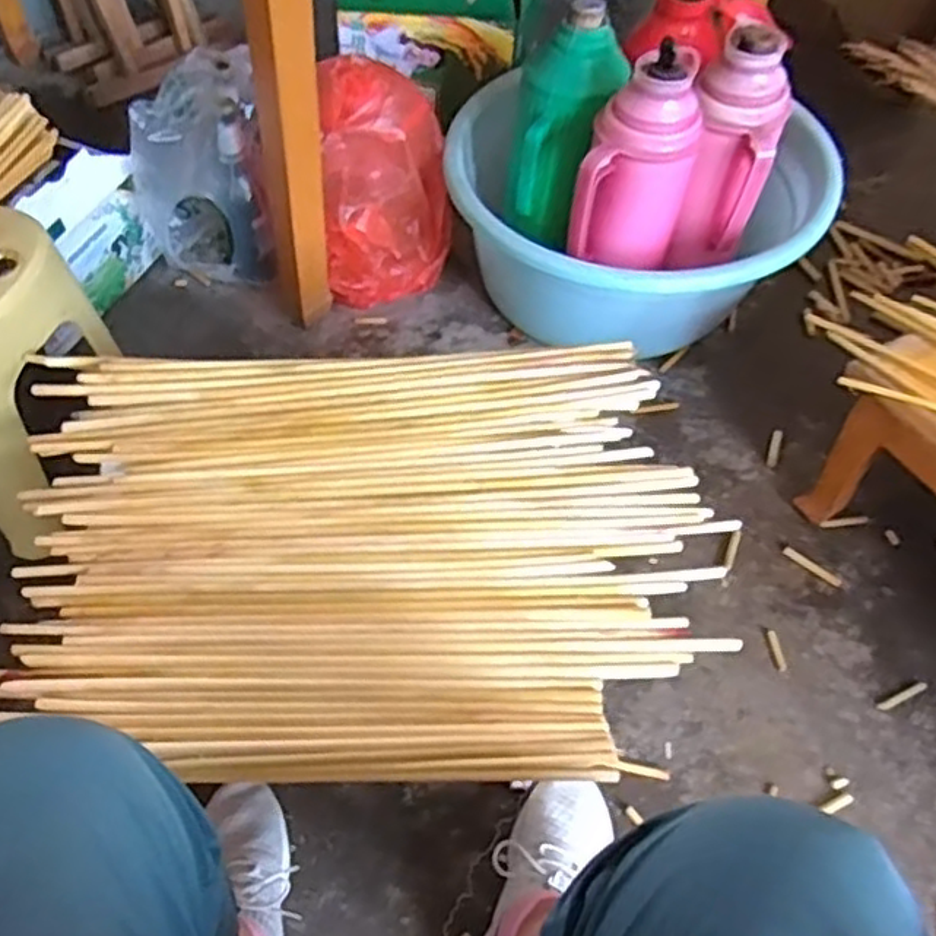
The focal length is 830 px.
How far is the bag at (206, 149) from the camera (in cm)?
115.9
